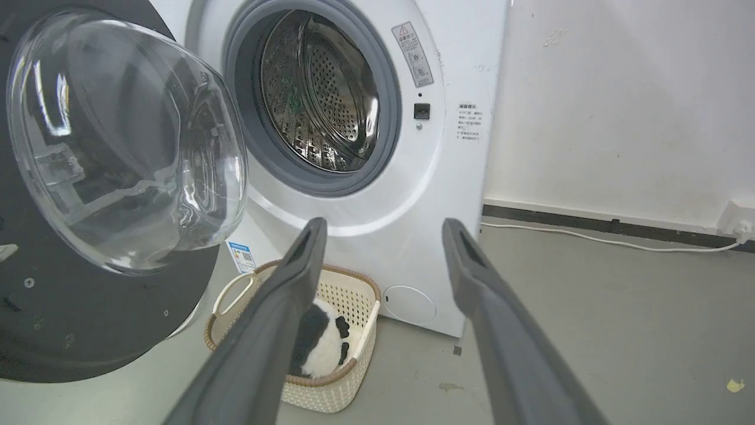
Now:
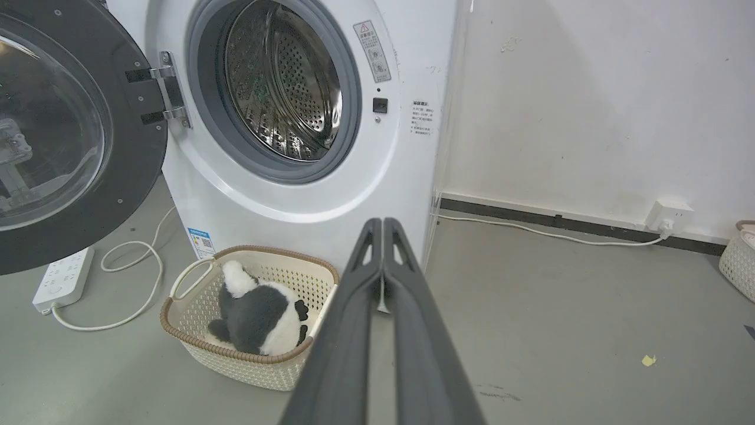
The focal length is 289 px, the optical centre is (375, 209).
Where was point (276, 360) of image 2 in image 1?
[319, 383]
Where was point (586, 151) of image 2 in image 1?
[645, 148]
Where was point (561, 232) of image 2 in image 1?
[619, 238]
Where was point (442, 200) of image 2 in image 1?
[485, 207]
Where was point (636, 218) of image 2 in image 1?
[706, 220]
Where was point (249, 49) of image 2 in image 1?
[284, 63]
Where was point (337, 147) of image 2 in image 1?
[377, 156]
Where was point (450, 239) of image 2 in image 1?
[494, 249]
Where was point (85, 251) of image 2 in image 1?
hidden
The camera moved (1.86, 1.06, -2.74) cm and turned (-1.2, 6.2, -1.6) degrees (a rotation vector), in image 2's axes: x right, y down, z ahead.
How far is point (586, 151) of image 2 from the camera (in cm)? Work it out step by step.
Same point in image 1: (645, 148)
Lens distortion: too large to triangulate
Depth ≈ 84.1 cm
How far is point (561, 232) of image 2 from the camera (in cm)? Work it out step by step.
Same point in image 1: (619, 238)
Lens distortion: small
Without the rotation = (619, 238) rotated by (1.2, -6.2, 1.6) degrees = (569, 236)
Disparity in x = 569 − 561 = 8 px, too small to triangulate
Depth ≈ 95.7 cm
